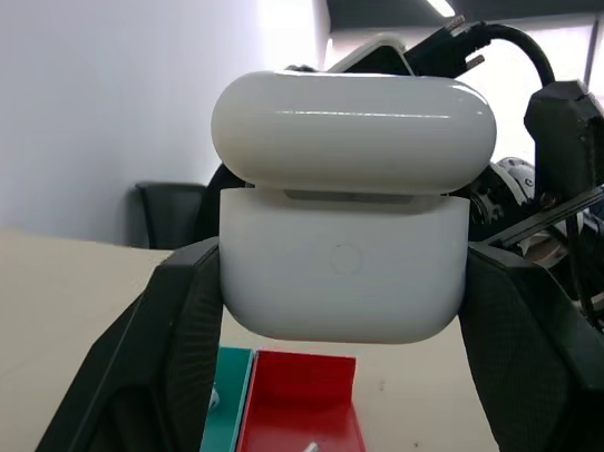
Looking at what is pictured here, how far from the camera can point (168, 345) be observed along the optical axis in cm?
6.2

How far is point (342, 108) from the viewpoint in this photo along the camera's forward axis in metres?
0.073

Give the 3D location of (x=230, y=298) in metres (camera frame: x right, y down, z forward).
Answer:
(-0.015, 0.015, 0.089)

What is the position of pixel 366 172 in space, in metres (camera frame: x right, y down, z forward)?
(0.011, -0.009, 0.077)

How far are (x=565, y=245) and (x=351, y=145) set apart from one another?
0.232 meters

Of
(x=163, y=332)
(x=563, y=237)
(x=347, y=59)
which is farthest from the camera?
(x=563, y=237)

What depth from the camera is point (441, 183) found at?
0.257 feet

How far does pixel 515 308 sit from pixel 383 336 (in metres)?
0.027

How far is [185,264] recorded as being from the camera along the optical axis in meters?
0.077

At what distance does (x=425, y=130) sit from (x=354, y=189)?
16 mm

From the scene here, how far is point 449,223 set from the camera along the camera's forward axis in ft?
0.270

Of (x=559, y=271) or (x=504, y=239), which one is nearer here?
(x=504, y=239)

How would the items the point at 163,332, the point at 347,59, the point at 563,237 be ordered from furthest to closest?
1. the point at 563,237
2. the point at 347,59
3. the point at 163,332

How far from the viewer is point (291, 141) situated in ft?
0.246

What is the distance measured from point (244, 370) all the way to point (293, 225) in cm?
29.3

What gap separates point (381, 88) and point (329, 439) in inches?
12.90

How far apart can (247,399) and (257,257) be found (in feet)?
0.820

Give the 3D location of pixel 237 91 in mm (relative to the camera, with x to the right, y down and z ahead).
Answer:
(-11, -23, 76)

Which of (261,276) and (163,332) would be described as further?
(261,276)

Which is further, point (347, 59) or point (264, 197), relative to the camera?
point (347, 59)

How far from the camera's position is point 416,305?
0.082 metres

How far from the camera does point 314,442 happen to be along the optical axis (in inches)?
13.13

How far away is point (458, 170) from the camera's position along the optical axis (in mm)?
76
